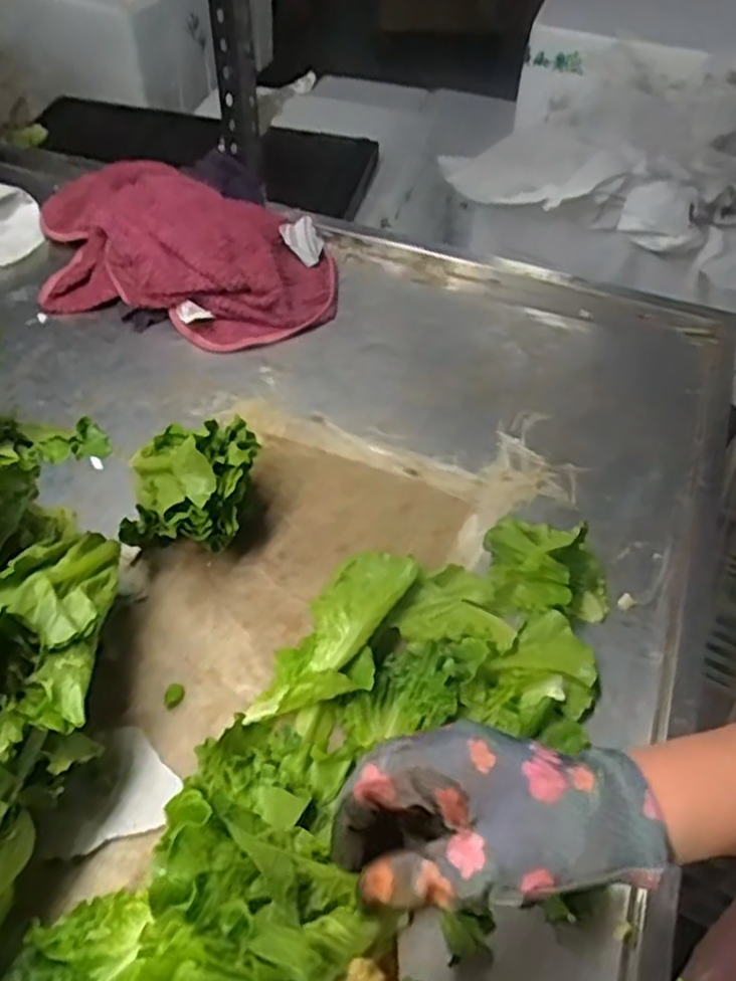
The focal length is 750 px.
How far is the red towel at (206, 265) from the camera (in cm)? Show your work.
Endpoints: (41, 222), (337, 292)
Actual size ≈ 29.4 cm
Apparent size = √((337 − 41)² + (292 − 222)²) = 304 px
Depth = focal length × actual size ÷ apparent size = 750 × 29.4 ÷ 304 = 72.5 cm
